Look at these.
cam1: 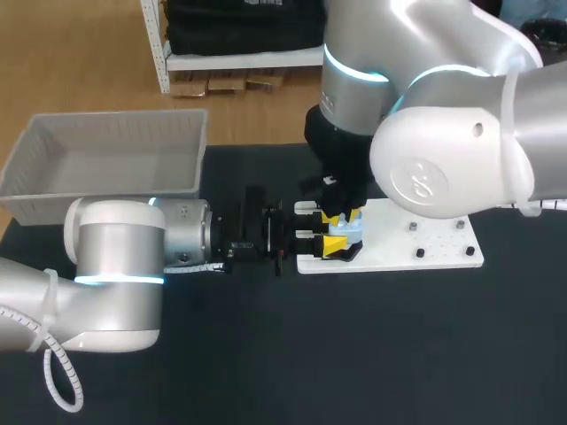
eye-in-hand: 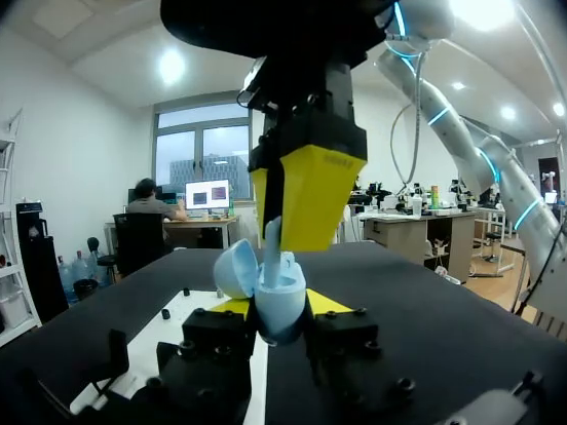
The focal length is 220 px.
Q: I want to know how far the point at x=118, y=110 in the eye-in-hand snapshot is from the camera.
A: 2.06 metres
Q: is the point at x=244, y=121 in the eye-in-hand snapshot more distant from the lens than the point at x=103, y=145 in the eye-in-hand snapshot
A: yes
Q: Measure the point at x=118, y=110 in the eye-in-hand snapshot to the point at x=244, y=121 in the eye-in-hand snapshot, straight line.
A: 1.88 metres
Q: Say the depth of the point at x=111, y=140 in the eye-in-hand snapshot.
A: 2.02 metres
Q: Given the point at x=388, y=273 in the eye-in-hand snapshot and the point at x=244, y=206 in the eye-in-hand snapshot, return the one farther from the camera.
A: the point at x=244, y=206 in the eye-in-hand snapshot
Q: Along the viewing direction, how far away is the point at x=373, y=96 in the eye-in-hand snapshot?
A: 2.60 metres
